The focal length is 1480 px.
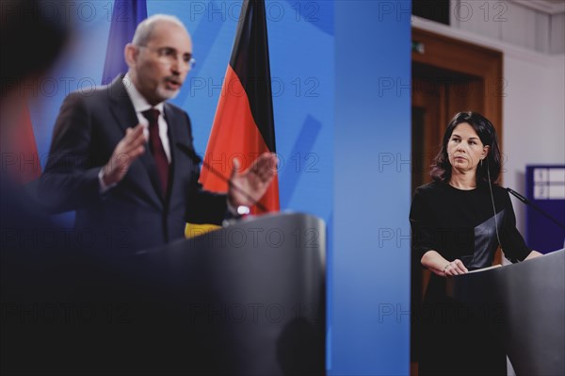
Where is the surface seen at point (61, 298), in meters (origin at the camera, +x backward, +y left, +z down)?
(-3.66, 0.55, 0.27)

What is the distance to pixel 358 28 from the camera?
6.01 meters

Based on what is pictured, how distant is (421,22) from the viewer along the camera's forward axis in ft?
28.8

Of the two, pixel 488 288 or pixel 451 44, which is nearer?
pixel 488 288

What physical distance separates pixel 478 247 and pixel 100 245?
1.78 metres

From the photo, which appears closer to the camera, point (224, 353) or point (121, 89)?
point (224, 353)

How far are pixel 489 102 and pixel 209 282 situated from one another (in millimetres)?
6427

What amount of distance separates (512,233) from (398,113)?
1.21 meters

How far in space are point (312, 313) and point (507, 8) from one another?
6592 millimetres

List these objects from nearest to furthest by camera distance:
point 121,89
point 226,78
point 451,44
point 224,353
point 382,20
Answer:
point 224,353 < point 121,89 < point 226,78 < point 382,20 < point 451,44

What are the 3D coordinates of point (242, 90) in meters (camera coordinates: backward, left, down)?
(-5.15, 0.14, -0.34)

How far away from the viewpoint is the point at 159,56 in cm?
418

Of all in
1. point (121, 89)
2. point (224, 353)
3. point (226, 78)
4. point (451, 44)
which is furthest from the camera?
point (451, 44)

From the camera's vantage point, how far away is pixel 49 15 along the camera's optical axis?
4.16 metres

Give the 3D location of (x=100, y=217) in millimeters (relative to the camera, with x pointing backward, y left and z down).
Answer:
(-3937, 484, 78)

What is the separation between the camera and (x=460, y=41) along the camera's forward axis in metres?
9.20

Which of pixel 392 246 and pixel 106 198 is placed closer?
pixel 106 198

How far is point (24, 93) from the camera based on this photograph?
4.01 meters

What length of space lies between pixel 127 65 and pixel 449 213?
4.96ft

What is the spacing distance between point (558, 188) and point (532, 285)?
565cm

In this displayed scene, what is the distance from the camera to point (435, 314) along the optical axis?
5.15 metres

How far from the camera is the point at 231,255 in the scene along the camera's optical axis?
11.5 ft

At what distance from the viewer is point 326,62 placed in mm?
5715
